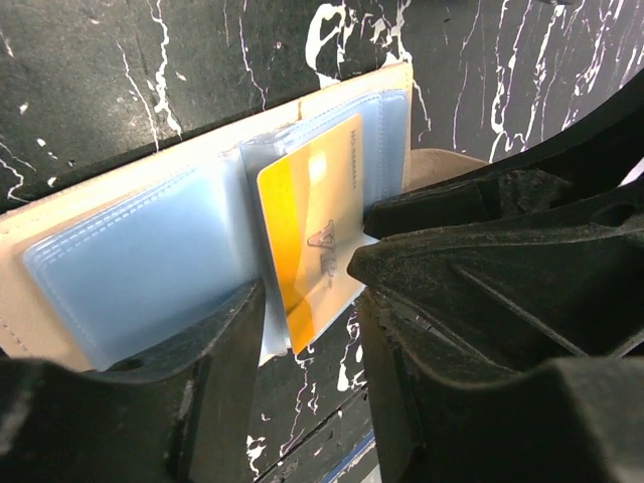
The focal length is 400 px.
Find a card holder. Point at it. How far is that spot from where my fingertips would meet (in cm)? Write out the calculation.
Where the fingertips would meet: at (310, 294), depth ≈ 14.9 cm
Card holder: at (137, 272), depth ≈ 10.8 cm
Forward = object depth - fingertip depth = 10.8 - 14.9 = -4.1 cm
Right of the fingertips ≈ -4.7 cm
Down from the fingertips ≈ -1.1 cm
Straight-line distance = √(forward² + right² + down²) = √((-4.1)² + (-4.7)² + (-1.1)²) = 6.3 cm
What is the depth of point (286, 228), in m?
0.13
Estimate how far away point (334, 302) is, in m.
0.17
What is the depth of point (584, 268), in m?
0.12
